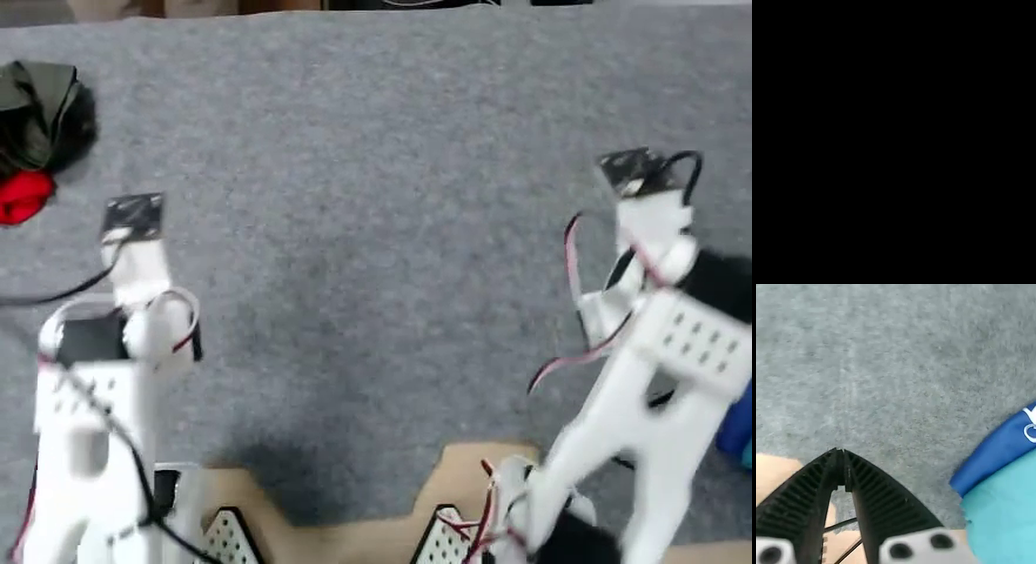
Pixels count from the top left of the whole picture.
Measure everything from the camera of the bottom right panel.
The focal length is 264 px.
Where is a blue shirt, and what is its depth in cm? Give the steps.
Pixel: (1005, 453)
Edge pixels: (995, 429), (1015, 459)
Size in the image = sqrt((1015 - 995)^2 + (459 - 429)^2) = 36 px
Real size ≈ 3.5 cm
Depth = focal length * real size / size in the image = 264 * 3.5 / 36 = 25.7 cm
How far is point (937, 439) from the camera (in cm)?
26.3
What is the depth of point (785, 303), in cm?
21.2
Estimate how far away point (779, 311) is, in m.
0.213
